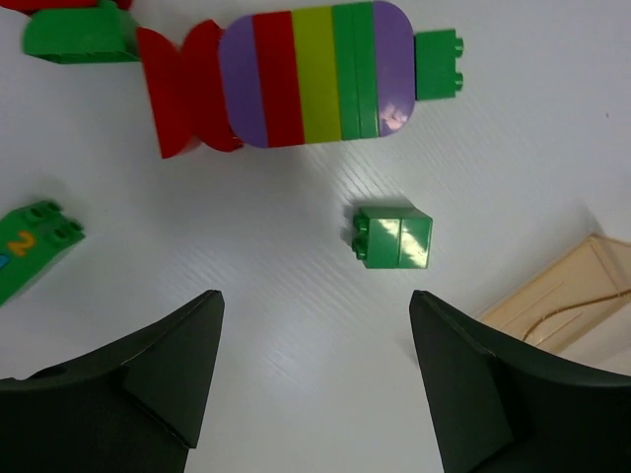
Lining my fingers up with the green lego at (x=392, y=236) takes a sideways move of four centimetres to the right.
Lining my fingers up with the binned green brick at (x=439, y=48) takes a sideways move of six centimetres to the right.
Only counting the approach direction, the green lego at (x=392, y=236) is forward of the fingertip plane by seven centimetres.
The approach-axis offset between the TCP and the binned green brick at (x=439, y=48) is eleven centimetres.
